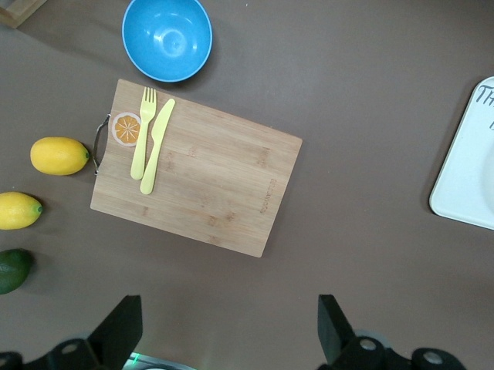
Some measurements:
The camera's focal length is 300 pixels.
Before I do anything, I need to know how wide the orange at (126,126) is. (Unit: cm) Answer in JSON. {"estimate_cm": 4.7}
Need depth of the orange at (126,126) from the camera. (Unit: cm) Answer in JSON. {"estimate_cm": 50.5}
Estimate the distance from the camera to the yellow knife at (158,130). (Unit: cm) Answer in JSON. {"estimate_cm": 50.9}
